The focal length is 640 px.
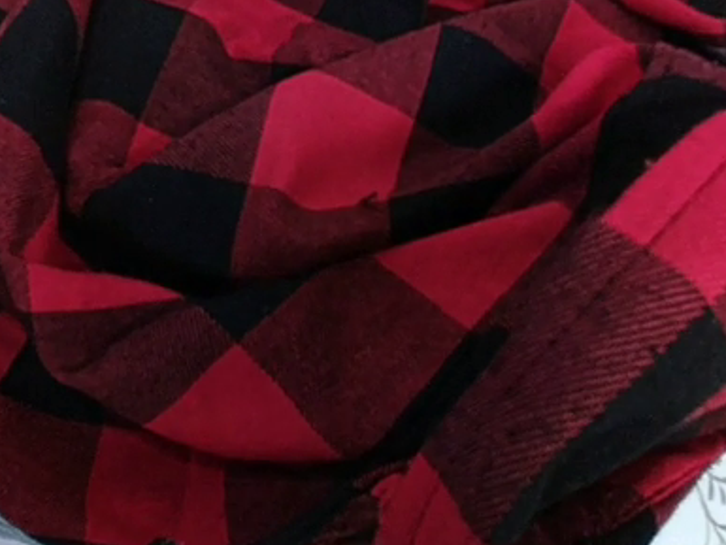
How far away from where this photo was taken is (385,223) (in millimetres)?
151

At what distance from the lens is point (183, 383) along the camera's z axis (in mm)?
141

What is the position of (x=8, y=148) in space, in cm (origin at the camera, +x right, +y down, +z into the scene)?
(-8.2, -2.8, 13.1)

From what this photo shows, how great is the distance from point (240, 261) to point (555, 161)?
0.265ft

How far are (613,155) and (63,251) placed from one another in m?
0.139

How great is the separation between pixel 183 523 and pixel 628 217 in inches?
5.39

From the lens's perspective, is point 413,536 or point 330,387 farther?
point 330,387

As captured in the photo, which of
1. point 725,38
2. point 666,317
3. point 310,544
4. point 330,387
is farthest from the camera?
point 725,38

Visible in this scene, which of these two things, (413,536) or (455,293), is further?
(455,293)

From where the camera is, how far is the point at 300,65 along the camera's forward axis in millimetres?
193

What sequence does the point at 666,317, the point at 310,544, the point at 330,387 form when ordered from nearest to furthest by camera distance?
1. the point at 666,317
2. the point at 330,387
3. the point at 310,544

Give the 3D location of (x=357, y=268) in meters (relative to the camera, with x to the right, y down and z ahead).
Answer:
(-0.001, -0.001, 0.153)

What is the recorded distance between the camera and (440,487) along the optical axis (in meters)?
0.081

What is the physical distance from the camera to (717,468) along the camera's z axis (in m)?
0.193

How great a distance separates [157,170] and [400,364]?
73 millimetres

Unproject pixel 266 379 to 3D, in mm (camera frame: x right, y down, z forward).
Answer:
(-22, 24, 143)

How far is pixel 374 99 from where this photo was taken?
0.173 meters

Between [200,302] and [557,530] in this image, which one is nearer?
[557,530]

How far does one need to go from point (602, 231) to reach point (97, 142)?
13.1cm

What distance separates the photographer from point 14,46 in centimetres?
13.6

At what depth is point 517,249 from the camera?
145mm

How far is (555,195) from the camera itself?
0.496 feet

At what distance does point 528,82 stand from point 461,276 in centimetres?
8.9
